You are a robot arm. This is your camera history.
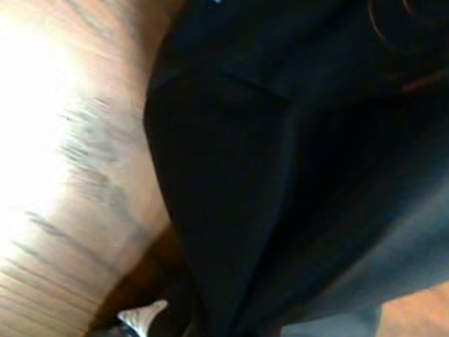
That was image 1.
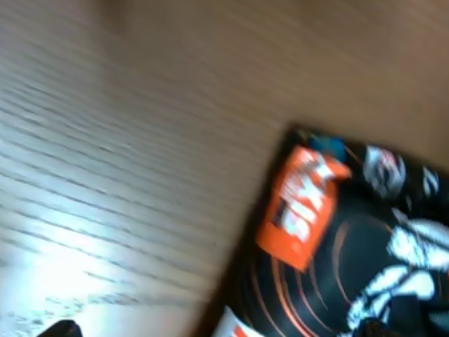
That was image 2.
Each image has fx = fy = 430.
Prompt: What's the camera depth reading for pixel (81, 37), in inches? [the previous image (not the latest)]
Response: 6.2 inches

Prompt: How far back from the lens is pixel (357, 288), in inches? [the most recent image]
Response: 7.2 inches

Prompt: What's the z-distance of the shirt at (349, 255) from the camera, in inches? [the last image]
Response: 7.1 inches

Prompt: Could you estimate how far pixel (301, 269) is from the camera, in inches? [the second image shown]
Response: 7.2 inches

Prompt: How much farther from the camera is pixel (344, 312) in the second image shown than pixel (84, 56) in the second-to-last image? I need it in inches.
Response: 1.0 inches

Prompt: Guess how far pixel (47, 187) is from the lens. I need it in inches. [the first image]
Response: 6.8 inches

